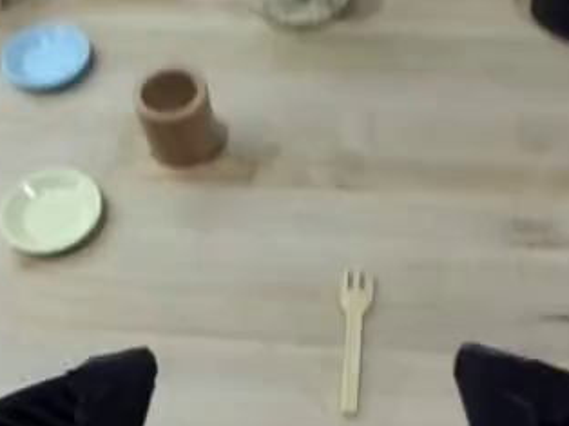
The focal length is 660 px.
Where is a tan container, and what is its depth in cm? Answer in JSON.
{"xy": [185, 133], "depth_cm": 50.8}
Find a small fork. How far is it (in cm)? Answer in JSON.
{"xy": [357, 280], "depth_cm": 48.5}
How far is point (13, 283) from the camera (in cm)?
49.7
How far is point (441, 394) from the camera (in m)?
0.448
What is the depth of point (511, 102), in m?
0.562
